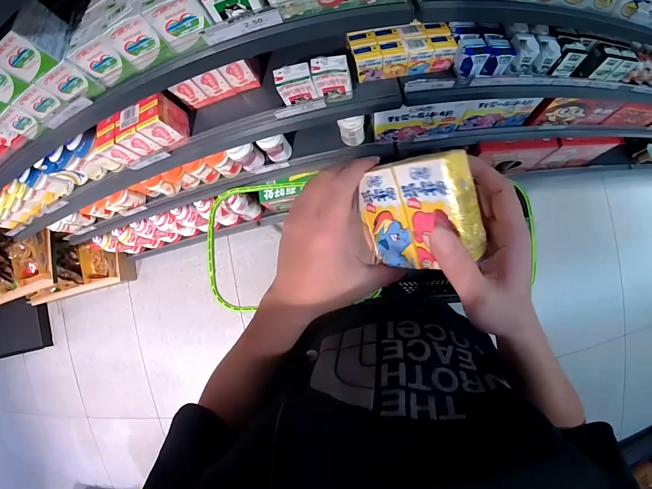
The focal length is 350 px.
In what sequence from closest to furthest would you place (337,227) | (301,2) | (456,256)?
(456,256) < (337,227) < (301,2)

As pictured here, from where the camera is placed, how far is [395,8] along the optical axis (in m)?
0.387

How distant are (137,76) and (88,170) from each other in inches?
14.81

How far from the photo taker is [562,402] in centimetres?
27.1

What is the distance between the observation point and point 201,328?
1.419 meters

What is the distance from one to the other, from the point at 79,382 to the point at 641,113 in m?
2.649

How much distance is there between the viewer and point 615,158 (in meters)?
1.134

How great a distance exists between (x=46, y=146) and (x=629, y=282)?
2066mm

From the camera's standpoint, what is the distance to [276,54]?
0.688 m

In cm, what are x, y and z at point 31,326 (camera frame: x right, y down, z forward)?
(-156.0, 36.7, 133.4)

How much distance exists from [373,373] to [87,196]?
82.0 cm

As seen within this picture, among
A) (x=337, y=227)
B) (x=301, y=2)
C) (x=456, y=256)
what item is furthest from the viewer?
(x=301, y=2)

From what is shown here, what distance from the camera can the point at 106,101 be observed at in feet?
1.497

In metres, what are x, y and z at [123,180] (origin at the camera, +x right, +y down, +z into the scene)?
(-0.479, -0.166, 0.732)

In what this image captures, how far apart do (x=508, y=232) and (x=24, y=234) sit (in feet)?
3.912

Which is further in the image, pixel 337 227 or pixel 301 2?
pixel 301 2

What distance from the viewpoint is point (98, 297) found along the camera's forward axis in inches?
57.44

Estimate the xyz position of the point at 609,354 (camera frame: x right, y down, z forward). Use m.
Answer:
(1.306, 0.452, 1.163)

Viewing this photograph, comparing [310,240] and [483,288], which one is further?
[310,240]

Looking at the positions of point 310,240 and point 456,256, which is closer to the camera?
point 456,256

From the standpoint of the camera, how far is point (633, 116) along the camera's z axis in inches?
28.14

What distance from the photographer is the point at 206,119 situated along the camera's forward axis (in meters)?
0.703

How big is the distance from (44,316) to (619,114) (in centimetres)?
262.7
